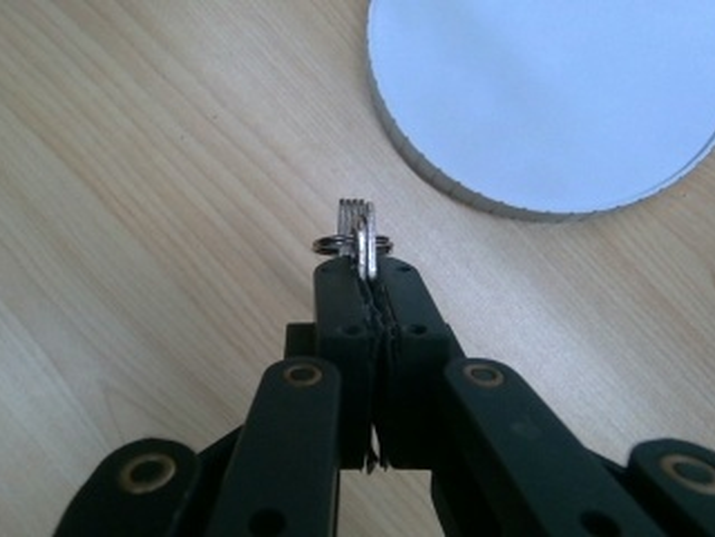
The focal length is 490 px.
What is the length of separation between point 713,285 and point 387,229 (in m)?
0.15

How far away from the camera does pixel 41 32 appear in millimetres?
232

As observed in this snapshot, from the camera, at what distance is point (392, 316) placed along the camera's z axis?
0.09 meters

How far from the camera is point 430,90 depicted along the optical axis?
0.22 m

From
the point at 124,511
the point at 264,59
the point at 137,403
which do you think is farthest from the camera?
the point at 264,59

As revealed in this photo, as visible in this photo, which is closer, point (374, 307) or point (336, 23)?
point (374, 307)

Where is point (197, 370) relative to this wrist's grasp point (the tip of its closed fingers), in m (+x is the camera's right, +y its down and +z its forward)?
(-0.073, 0.040, 0.103)

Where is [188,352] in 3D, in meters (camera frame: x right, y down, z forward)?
(-0.077, 0.038, 0.216)

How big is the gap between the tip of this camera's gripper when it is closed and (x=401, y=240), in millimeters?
116

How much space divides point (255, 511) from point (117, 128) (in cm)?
22.9

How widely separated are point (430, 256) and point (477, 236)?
23 millimetres

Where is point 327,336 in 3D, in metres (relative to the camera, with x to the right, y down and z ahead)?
(-0.005, 0.011, 0.078)

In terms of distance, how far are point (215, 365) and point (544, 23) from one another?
21.7cm

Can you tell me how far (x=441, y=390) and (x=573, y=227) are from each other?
0.590 ft

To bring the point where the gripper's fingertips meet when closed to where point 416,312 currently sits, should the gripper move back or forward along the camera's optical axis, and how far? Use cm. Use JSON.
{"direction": "back", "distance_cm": 2.6}

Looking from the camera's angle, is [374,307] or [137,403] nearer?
[374,307]

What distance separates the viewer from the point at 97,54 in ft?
0.76

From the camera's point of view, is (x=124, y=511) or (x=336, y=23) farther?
(x=336, y=23)

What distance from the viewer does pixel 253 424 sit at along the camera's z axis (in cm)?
6.0

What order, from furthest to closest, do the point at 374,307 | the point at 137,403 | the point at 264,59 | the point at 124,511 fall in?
1. the point at 264,59
2. the point at 137,403
3. the point at 374,307
4. the point at 124,511

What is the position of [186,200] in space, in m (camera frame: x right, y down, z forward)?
(-0.081, -0.032, 0.224)

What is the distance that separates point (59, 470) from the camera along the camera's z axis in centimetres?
20.8

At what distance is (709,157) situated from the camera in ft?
0.77

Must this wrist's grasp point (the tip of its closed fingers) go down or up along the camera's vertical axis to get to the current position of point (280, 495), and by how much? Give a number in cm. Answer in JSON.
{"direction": "down", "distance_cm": 1.7}

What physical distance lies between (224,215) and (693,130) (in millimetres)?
212

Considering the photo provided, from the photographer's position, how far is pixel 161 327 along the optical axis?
0.22 metres

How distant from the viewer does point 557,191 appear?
0.22m
